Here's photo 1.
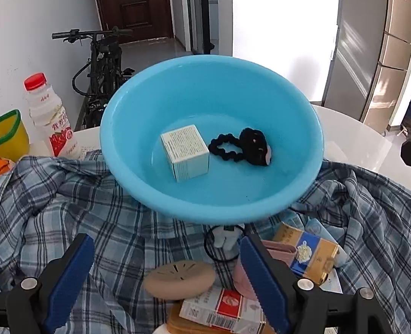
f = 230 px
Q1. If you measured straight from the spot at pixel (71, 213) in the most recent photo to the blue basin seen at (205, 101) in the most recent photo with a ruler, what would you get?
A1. Somewhere around 31.3 cm.

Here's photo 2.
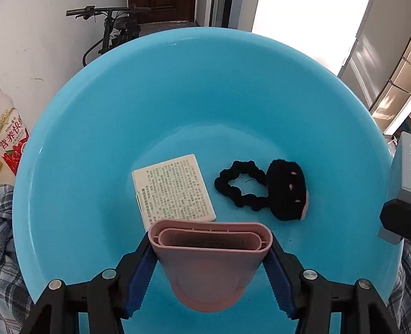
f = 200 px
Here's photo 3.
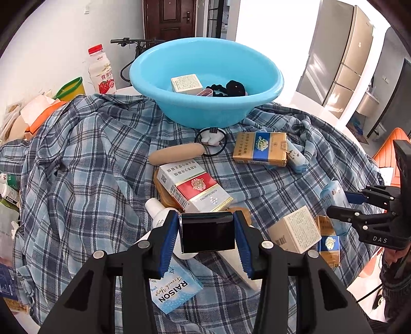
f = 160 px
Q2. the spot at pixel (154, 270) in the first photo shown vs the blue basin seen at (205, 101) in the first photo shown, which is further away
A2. That would be the blue basin seen at (205, 101) in the first photo shown.

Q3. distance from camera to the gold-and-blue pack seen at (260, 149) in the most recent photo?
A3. Maybe 24.2 cm.

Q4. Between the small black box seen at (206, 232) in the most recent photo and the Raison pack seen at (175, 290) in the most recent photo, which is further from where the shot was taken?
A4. The Raison pack sits farther back.

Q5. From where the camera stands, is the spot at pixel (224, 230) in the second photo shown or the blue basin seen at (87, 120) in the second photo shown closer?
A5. The spot at pixel (224, 230) in the second photo shown is the nearer one.

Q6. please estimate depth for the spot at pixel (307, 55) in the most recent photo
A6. Somewhere near 122.7 cm.

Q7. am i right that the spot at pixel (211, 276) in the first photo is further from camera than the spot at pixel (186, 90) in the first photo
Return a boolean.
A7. false

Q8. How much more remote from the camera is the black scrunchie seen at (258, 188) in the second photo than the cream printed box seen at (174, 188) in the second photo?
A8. 6.4 cm behind.

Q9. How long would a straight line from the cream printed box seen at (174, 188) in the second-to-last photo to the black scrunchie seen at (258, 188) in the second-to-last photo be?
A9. Straight line: 10.9 cm.

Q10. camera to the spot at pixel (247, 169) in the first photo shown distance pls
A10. It's about 40.1 cm away.

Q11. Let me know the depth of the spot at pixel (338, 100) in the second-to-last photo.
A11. Looks like 16.0 cm.

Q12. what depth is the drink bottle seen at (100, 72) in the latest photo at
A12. 28.6 cm from the camera.

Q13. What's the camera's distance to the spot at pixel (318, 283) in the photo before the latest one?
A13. Estimated at 6.0 cm.

